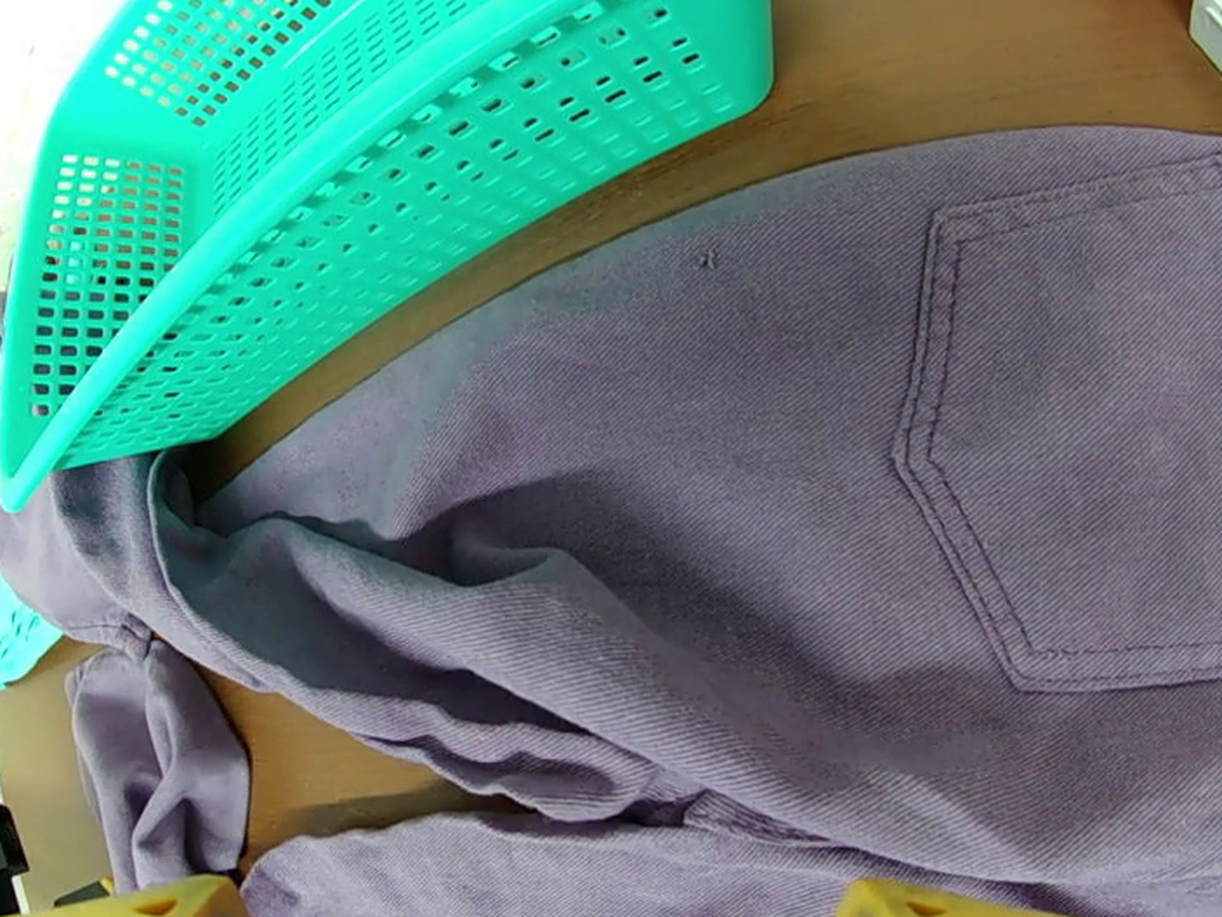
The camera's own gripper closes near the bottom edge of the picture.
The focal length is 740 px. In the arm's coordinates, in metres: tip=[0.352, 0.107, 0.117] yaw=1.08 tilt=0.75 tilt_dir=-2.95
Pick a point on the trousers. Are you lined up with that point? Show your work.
Trousers: at (662, 492)
Going straight down, the gripper lands at: (748, 787)
Offset right in the picture ≈ -0.032 m
Offset up in the picture ≈ 0.073 m
Picture right, in the arm's axes = (cos(yaw), sin(yaw)) = (cos(1.08), sin(1.08)) = (0.471, 0.882)
Picture up, in the arm's axes = (-sin(yaw), cos(yaw)) = (-0.882, 0.471)
Move = offset right * picture right + offset up * picture up = -0.032 * (0.471, 0.882) + 0.073 * (-0.882, 0.471) = (-0.079, 0.006) m
New position = tip + move = (0.352, 0.107) + (-0.079, 0.006) = (0.273, 0.113) m
Distance to move = sqrt((-0.079)^2 + 0.006^2) = 0.079 m
Lined up (within 0.02 m)? 0.079 >= 0.02, so no
